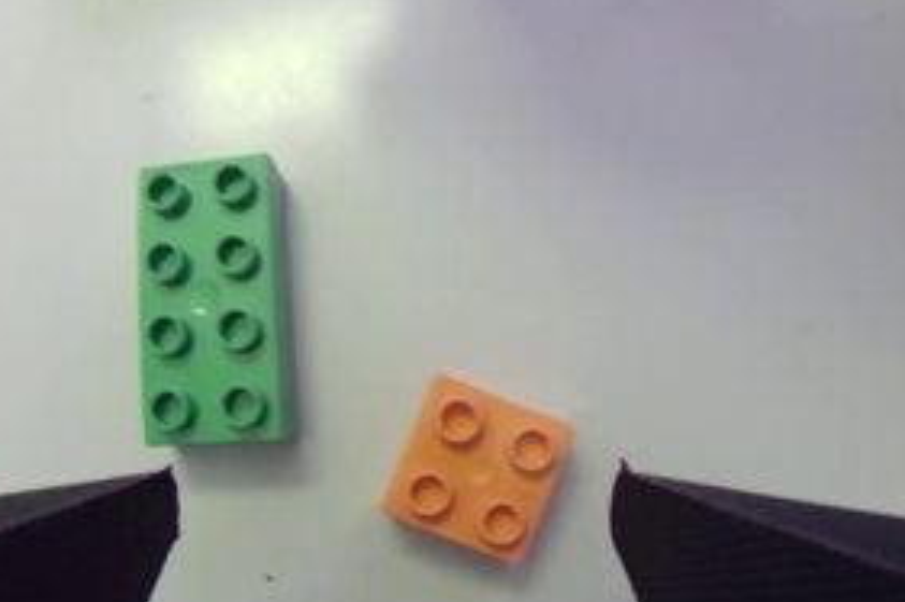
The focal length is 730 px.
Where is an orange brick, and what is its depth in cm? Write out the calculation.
Location: (481, 455)
Edges: (409, 442), (546, 498)
Size in pixels = sqrt((546 - 409)^2 + (498 - 442)^2) = 148 px
Physical size ≈ 3.1 cm
Depth = focal length * physical size / size in pixels = 730 * 3.1 / 148 = 15.3 cm
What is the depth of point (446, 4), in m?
0.183
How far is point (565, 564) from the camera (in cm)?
15.8
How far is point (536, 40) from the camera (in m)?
0.180
